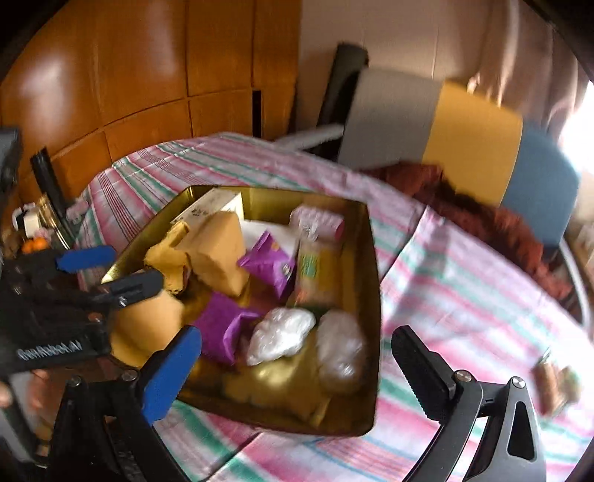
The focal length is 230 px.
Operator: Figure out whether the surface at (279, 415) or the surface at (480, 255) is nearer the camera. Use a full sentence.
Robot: Of the surface at (480, 255) and the surface at (279, 415), the shallower in depth is the surface at (279, 415).
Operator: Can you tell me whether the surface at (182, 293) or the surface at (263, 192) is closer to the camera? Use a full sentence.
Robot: Comparing the surface at (182, 293) and the surface at (263, 192), the smaller distance from the camera belongs to the surface at (182, 293).
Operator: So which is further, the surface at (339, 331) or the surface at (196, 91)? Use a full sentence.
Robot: Given the surface at (339, 331) and the surface at (196, 91), the farther one from the lens is the surface at (196, 91).
